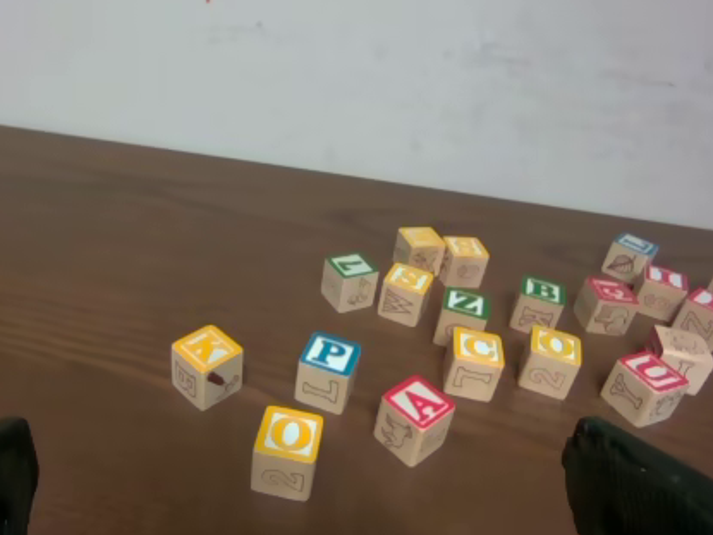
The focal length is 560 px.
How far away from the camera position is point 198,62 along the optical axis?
573mm

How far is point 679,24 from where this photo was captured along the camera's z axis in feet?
1.751

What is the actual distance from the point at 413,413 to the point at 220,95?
16.98 inches

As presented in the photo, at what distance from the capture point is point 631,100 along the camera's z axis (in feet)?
1.871

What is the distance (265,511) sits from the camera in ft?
0.874

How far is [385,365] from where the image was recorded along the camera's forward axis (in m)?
0.369

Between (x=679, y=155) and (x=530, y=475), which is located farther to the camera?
(x=679, y=155)

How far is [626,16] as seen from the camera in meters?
0.532

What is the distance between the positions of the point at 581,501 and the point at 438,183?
21.60 inches

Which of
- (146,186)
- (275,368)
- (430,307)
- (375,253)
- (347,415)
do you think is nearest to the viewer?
(347,415)

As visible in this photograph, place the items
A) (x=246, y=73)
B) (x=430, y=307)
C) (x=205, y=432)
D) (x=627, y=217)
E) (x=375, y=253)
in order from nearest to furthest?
(x=205, y=432) < (x=430, y=307) < (x=375, y=253) < (x=246, y=73) < (x=627, y=217)

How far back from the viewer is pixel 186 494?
0.870ft

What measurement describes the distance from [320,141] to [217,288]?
0.261 metres

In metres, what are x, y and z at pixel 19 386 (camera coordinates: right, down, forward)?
(-0.193, 0.068, 0.302)

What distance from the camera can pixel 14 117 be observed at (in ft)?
2.022

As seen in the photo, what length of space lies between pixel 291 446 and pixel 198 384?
7.0 centimetres

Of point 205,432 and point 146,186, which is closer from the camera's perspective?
point 205,432

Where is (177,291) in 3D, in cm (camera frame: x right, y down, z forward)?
(-13.2, 1.8, 40.0)

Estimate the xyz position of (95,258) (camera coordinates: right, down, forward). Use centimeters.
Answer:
(-20.4, -0.6, 41.7)

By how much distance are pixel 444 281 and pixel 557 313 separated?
0.291 feet

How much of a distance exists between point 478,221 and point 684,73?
0.234 metres

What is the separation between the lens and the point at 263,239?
47.8 centimetres
